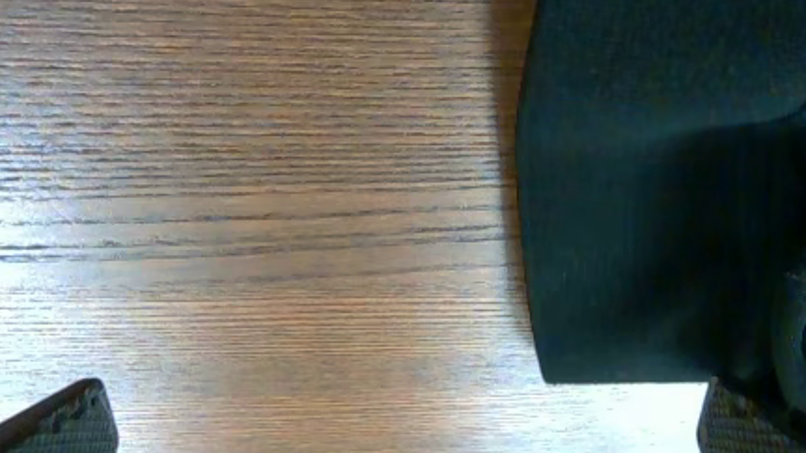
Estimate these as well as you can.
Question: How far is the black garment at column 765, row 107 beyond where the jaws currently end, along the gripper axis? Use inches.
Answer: Moving straight along its axis, the tool tip reaches the level of the black garment at column 765, row 107 after 2.4 inches.

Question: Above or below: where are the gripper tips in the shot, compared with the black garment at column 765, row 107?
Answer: In the shot, the gripper tips are below the black garment at column 765, row 107.

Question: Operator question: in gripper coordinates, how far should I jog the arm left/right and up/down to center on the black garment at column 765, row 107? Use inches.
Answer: The in-plane displacement from the gripper axis to the black garment at column 765, row 107 amounts to 3.2 inches right and 1.2 inches up.

